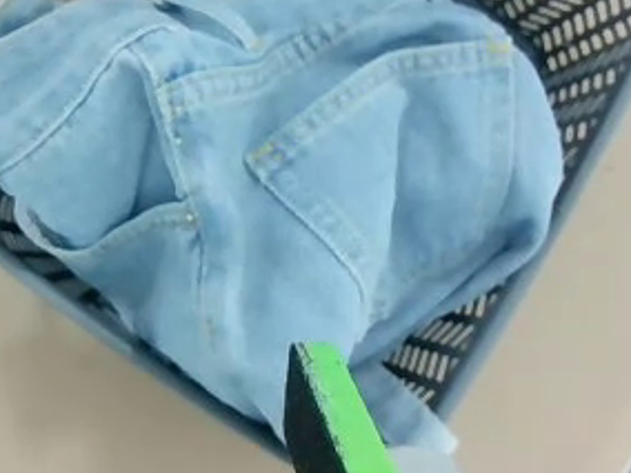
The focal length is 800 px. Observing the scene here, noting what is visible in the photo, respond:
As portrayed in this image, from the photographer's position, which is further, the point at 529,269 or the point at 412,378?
the point at 412,378

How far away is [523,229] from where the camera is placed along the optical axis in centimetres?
34.8

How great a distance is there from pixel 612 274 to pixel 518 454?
0.129m

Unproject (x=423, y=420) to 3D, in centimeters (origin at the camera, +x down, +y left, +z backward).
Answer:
(7.8, -4.6, -33.6)

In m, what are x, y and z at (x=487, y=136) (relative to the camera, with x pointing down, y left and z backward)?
(-0.041, -0.072, -0.330)

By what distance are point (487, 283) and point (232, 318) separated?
0.442ft

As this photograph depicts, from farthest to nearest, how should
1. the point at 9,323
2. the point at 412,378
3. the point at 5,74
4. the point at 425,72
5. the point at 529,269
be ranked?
the point at 9,323 > the point at 412,378 > the point at 529,269 > the point at 425,72 > the point at 5,74

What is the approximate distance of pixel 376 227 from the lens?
30.9cm

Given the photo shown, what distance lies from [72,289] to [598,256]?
1.098 ft

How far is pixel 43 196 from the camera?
0.930 feet

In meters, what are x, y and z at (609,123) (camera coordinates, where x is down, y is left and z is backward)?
(-0.052, -0.142, -0.368)

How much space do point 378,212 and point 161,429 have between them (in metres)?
0.213

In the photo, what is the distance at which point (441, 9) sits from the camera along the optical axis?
33.0cm

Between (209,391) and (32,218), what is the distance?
0.320 ft

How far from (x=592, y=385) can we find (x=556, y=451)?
1.89 inches

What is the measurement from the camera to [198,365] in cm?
30.4

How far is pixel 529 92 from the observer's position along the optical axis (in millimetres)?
332

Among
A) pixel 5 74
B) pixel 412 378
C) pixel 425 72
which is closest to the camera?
pixel 5 74

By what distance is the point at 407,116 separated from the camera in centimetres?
32.7

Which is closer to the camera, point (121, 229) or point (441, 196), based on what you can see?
point (121, 229)

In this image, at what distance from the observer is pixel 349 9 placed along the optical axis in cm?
35.1

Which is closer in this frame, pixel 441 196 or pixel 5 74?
pixel 5 74

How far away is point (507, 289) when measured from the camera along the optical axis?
357mm
